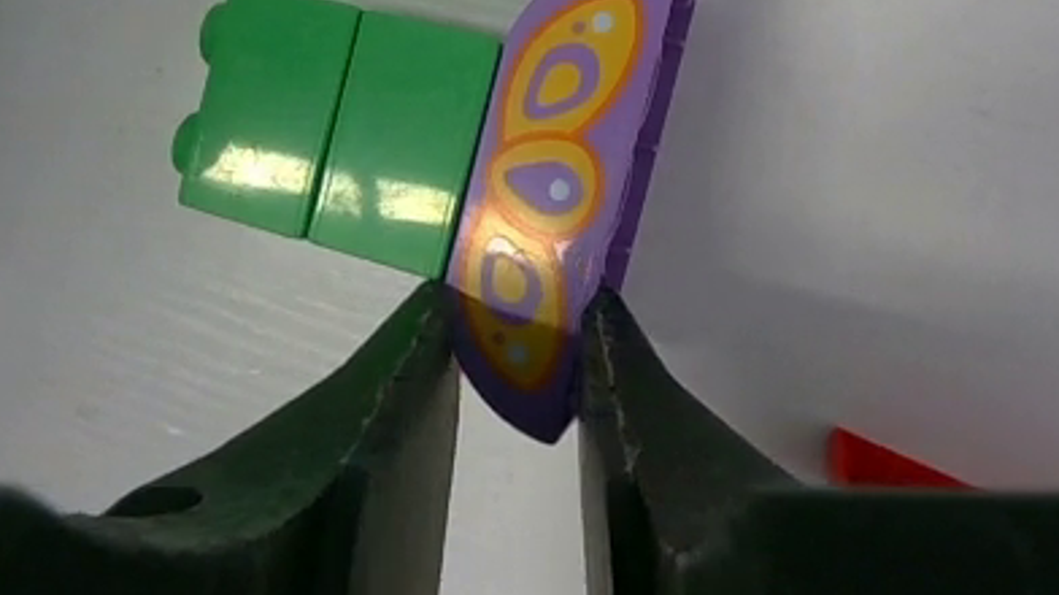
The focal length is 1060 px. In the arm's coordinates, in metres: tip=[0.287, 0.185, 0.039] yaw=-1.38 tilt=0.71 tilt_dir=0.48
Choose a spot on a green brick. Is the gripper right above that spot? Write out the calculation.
Green brick: at (417, 87)
Where the gripper would land: (518, 309)
Offset right in the image ~ -0.011 m
Offset up in the image ~ 0.032 m
Image right, in the arm's axes = (cos(yaw), sin(yaw)) = (cos(-1.38), sin(-1.38)) = (0.190, -0.982)
Image up, in the arm's axes = (-sin(yaw), cos(yaw)) = (0.982, 0.190)
Move = offset right * image right + offset up * image up = -0.011 * (0.190, -0.982) + 0.032 * (0.982, 0.190) = (0.029, 0.017) m
Target = tip + move = (0.287, 0.185) + (0.029, 0.017) = (0.316, 0.202) m
Distance to move = sqrt(0.029**2 + 0.017**2) = 0.034 m
Lined up (within 0.02 m)? 0.034 >= 0.02, so no
